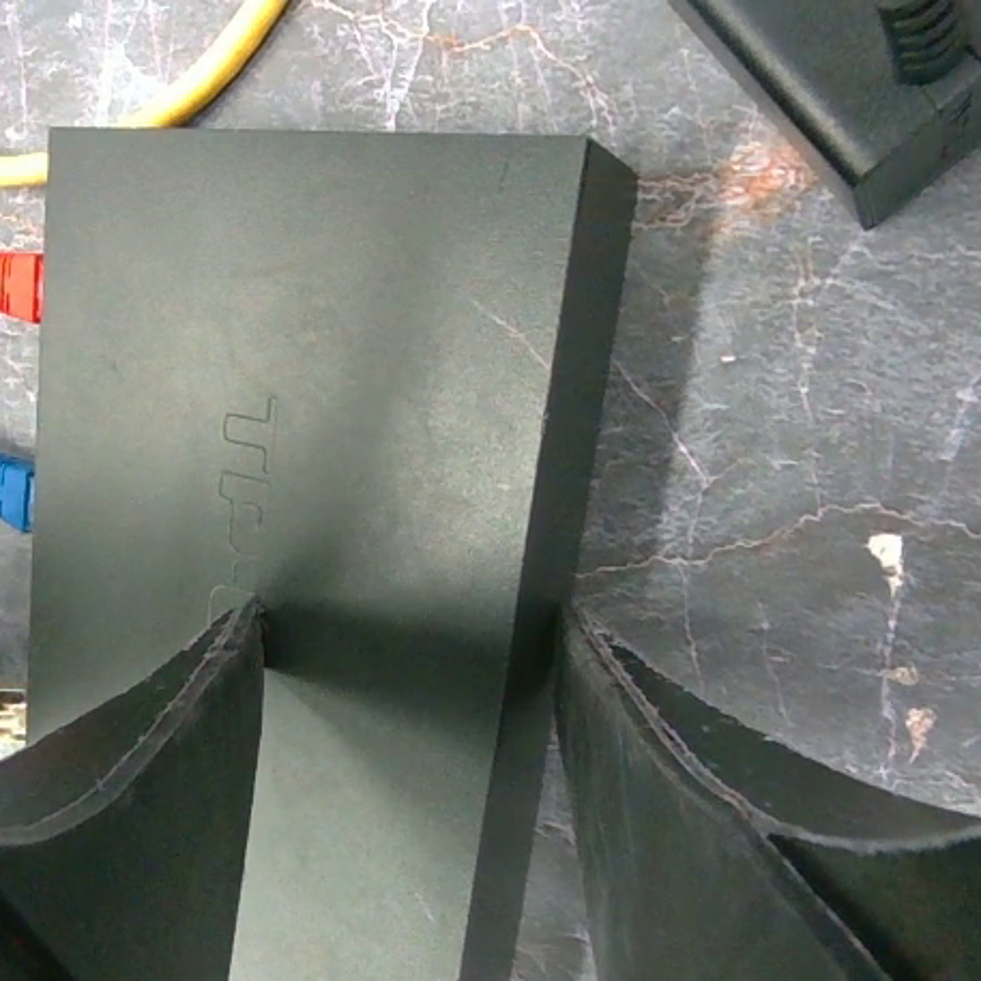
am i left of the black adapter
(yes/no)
Yes
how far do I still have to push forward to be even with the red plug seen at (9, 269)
70 mm
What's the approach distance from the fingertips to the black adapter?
12 mm
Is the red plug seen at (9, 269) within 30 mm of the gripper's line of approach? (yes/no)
No
